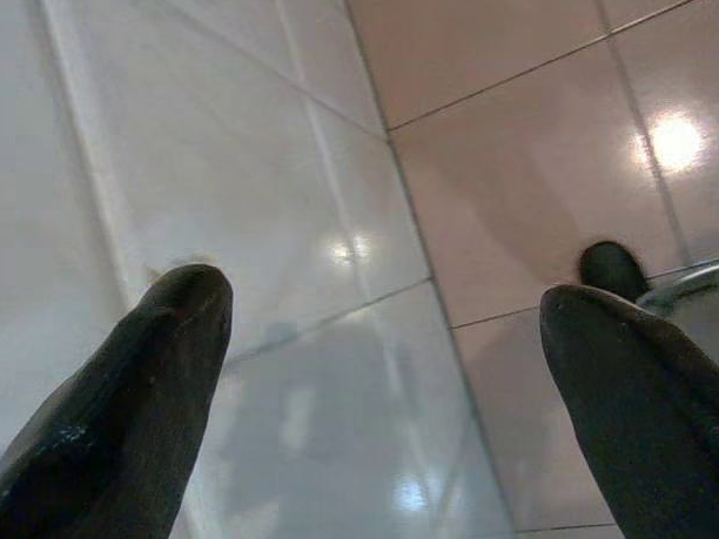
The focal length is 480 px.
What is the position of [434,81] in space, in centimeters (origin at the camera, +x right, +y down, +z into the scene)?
(9.9, -25.1, 63.6)

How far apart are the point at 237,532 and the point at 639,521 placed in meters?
0.201

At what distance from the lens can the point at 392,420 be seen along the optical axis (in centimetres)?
43.9

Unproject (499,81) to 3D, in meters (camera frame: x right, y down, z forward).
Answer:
(0.179, -0.240, 0.608)

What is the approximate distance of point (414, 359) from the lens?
1.738ft

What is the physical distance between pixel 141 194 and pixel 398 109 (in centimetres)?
49.5

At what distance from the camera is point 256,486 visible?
24.6cm

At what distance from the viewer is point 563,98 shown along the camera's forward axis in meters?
0.585

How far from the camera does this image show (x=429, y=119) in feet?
2.111

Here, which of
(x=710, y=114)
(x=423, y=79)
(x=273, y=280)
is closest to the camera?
(x=273, y=280)

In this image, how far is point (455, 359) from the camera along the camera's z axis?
0.658 metres

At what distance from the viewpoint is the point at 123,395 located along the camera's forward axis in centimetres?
6.2

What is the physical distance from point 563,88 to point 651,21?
0.113 metres

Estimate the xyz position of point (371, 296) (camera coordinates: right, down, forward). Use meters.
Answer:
(0.012, 0.027, 0.476)

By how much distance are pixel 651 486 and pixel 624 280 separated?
1.914ft

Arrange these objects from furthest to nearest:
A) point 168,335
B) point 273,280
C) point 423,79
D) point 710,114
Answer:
point 423,79 > point 710,114 > point 273,280 > point 168,335

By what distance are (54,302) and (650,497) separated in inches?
7.05

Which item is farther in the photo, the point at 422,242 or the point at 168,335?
the point at 422,242

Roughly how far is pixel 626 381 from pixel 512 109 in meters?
0.596

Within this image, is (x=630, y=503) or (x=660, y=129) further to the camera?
(x=660, y=129)

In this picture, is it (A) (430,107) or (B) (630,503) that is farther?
(A) (430,107)

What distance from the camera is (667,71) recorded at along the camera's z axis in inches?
21.49

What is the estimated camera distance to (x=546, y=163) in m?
0.596
